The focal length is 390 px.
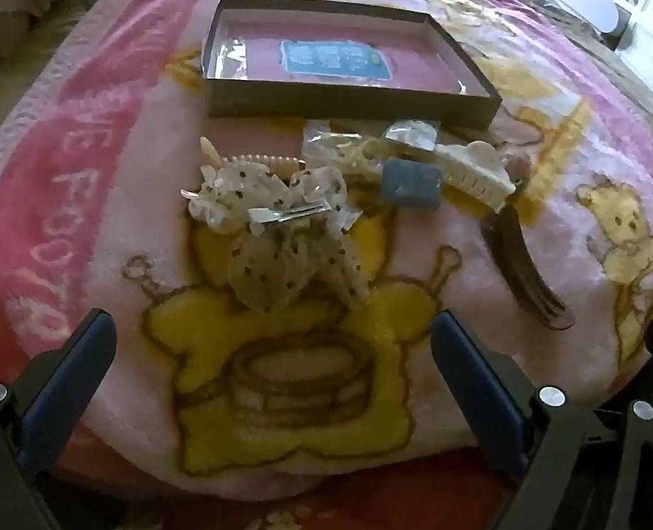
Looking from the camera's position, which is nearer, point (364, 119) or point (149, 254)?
point (149, 254)

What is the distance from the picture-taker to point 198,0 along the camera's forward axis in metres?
0.463

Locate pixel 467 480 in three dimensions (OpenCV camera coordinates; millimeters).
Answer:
(121, 181, 269)

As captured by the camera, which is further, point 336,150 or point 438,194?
point 336,150

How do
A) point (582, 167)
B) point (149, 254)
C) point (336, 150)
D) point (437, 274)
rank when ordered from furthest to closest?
1. point (582, 167)
2. point (336, 150)
3. point (437, 274)
4. point (149, 254)

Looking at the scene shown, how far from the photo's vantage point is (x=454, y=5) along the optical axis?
620 millimetres

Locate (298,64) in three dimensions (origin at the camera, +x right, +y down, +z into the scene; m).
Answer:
(-0.027, -0.217, 0.378)

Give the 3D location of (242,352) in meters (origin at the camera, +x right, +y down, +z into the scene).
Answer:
(-0.047, 0.051, 0.216)

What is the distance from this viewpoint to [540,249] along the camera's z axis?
0.288 meters

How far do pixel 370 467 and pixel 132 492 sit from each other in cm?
17.1

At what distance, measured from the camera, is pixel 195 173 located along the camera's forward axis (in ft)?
0.896

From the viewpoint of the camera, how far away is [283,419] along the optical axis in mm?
216

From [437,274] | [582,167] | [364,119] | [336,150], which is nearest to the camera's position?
[437,274]

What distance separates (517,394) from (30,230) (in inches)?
11.72

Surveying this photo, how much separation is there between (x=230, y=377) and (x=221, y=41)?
1.235 feet

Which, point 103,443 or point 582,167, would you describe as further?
point 582,167

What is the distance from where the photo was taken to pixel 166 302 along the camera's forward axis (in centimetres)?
21.7

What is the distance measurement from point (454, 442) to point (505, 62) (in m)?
0.542

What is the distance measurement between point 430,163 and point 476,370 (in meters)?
0.230

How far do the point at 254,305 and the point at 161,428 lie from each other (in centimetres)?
9.3

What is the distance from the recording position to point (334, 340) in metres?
0.228

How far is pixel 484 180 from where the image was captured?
286 mm

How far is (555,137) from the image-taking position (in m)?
0.403
